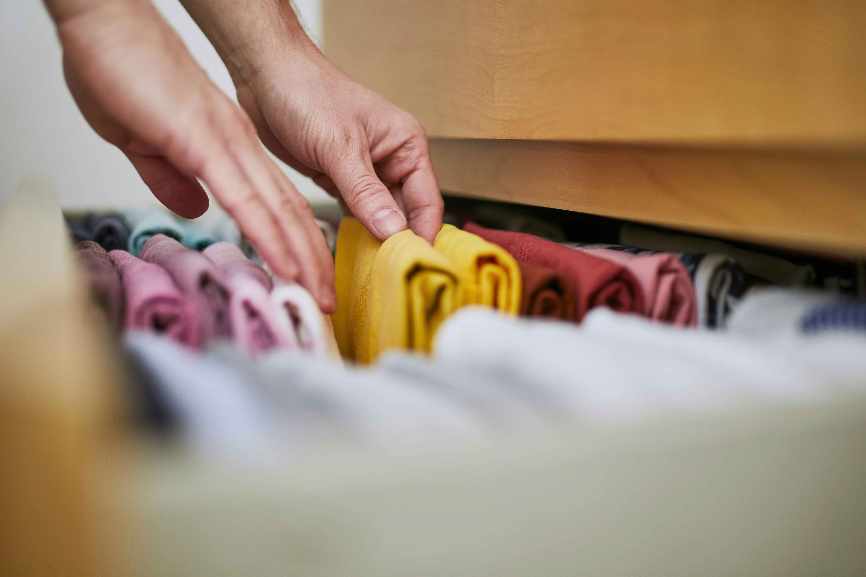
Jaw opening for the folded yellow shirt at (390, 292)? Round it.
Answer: approx. 7 cm
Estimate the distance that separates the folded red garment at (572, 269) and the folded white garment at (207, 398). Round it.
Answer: approx. 24 cm
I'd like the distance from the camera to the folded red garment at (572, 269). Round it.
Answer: approx. 45 cm
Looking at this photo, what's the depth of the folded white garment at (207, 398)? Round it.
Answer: approx. 29 cm
